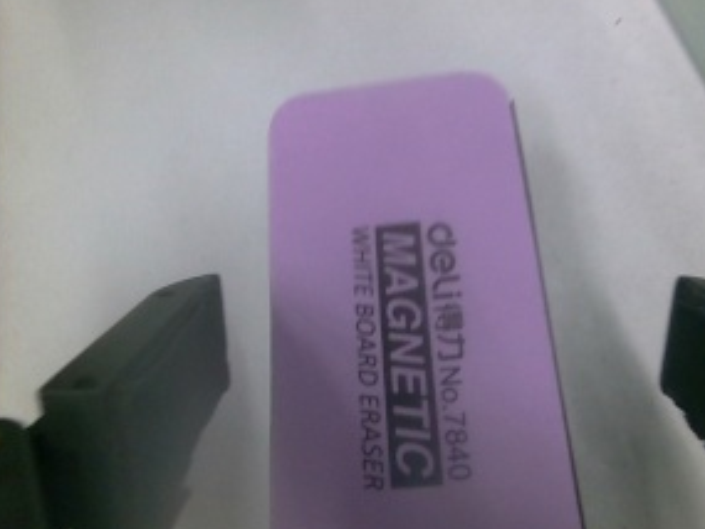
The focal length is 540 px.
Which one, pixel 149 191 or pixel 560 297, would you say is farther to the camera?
pixel 149 191

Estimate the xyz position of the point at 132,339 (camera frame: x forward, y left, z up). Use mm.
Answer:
(75, 29, -10)

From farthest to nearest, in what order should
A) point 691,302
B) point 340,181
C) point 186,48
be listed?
point 186,48 > point 340,181 > point 691,302

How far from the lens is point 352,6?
15.7cm

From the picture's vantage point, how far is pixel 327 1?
0.159m

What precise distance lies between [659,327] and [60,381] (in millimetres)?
111

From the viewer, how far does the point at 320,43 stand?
0.154 metres

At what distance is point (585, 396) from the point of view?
0.362 feet

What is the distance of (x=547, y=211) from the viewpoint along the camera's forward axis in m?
0.125

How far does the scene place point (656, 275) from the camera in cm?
11.6

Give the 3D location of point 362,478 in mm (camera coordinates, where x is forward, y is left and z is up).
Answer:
(88, -2, -35)

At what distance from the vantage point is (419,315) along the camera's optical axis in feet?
0.311

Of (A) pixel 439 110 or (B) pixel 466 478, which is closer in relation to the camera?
(B) pixel 466 478

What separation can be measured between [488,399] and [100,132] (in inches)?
5.17

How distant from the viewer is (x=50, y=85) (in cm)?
16.7

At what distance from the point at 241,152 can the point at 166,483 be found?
9.4 cm

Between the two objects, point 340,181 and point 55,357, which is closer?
point 340,181

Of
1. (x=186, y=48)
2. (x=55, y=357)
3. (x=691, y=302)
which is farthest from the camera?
(x=186, y=48)

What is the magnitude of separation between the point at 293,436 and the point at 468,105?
71 millimetres

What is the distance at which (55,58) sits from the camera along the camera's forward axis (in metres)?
0.171

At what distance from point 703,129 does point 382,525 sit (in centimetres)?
11.8

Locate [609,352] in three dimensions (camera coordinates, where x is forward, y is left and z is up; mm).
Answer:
(112, -56, -19)

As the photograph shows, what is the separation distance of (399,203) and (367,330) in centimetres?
2.5
